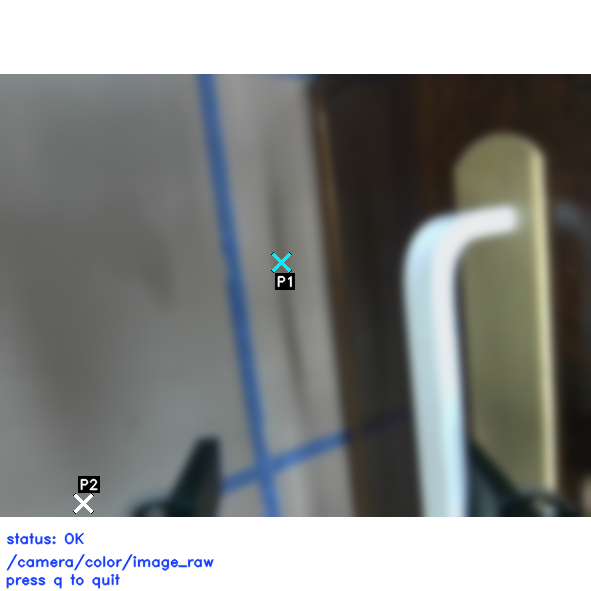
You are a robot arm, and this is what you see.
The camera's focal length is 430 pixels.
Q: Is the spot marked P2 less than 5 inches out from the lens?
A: No.
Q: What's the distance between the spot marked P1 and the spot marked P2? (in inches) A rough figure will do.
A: 7 inches.
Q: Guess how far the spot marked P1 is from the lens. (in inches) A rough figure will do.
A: 10 inches.
